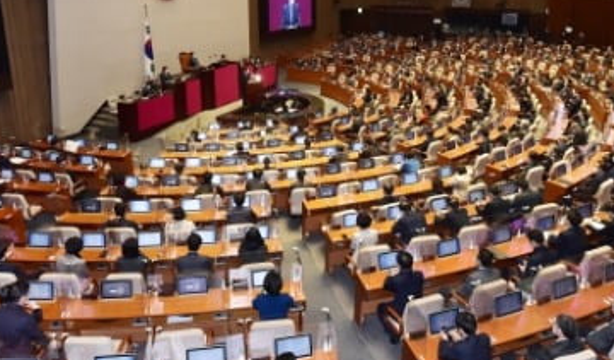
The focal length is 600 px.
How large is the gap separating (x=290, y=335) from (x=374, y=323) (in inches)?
111

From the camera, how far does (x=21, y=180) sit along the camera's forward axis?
14.4 metres

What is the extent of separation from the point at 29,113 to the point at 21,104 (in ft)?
1.55

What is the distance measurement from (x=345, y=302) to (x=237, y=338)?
3.43 m

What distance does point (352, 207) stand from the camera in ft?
40.9

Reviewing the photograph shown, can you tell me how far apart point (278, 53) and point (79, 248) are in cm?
2889

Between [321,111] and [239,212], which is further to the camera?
[321,111]

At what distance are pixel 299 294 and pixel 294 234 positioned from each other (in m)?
4.35

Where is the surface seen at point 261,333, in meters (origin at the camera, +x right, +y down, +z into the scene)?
(-0.50, 1.69, 6.75)

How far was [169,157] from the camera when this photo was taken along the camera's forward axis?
16.4 metres

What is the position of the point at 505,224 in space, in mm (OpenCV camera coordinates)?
(3487, 772, 10606)

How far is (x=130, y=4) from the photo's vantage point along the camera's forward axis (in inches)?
942

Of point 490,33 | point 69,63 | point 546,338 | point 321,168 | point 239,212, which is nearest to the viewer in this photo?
point 546,338

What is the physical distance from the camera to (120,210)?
442 inches

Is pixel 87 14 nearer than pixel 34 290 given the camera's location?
No

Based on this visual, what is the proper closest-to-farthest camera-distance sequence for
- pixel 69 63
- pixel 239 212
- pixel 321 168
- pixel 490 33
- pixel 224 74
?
pixel 239 212 < pixel 321 168 < pixel 69 63 < pixel 224 74 < pixel 490 33

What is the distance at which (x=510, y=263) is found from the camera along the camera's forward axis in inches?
384

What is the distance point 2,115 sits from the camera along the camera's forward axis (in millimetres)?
19748

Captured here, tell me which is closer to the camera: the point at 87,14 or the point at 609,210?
the point at 609,210

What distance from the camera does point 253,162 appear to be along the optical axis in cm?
1572

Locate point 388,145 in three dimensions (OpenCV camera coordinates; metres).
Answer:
(2.55, -1.08, 18.90)

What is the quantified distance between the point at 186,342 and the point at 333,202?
20.1 feet

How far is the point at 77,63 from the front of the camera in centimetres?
2198
